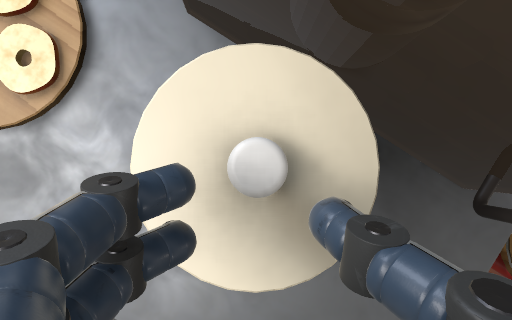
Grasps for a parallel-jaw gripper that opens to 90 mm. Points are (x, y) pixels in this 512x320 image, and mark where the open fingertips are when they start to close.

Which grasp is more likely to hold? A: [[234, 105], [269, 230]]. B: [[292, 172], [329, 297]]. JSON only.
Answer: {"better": "A", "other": "finger_hits_object"}

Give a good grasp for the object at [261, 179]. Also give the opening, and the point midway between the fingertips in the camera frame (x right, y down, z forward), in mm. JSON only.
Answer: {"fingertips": [[244, 215], [270, 119]], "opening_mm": 50, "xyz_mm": [1, 4, 172]}

